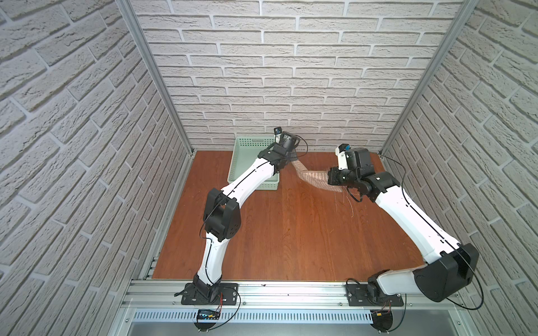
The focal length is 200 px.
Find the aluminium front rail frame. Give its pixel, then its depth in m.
(301, 301), 0.752 m
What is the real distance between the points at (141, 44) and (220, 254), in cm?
84.7
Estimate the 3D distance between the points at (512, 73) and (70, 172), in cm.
124.6
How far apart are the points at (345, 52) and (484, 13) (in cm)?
43.2
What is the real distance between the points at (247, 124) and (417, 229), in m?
0.92
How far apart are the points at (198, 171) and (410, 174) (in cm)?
112.2
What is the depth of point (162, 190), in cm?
97.9
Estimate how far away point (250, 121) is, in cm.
111.3
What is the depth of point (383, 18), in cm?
75.0
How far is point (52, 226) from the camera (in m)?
0.49
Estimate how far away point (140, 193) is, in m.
0.82
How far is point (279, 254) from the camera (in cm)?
85.2
